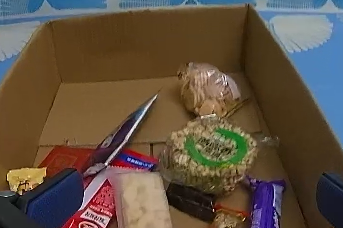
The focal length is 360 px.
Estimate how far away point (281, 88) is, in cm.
34.8
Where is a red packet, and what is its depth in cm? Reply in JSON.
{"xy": [91, 215], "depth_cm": 29.6}
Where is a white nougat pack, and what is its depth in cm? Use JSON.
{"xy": [144, 211], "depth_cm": 27.4}
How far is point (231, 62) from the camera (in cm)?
50.2
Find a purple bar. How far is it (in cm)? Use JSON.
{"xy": [266, 208], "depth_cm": 28.0}
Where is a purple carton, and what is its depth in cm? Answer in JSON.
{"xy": [127, 134], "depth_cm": 36.3}
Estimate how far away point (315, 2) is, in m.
0.733
